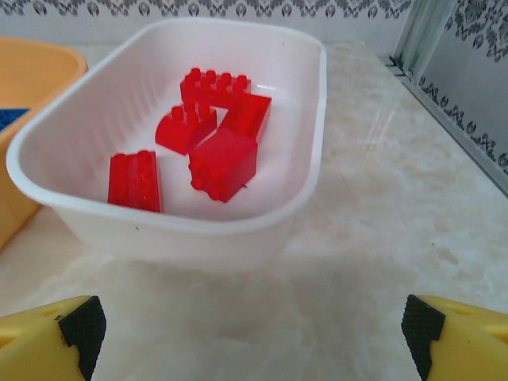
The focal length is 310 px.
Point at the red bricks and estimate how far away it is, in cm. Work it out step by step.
Location: (222, 163)
Endpoints: (195, 189), (250, 137)
Size in pixels = √((250 - 195)² + (189 - 137)²) = 76 px
Physical size ≈ 5.4 cm
Distance = focal length · physical size / size in pixels = 310 · 5.4 / 76 = 22.0 cm
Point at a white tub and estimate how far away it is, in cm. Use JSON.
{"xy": [182, 230], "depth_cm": 13.2}
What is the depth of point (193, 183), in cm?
22.4
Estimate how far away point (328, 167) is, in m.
0.262
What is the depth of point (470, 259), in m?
0.206
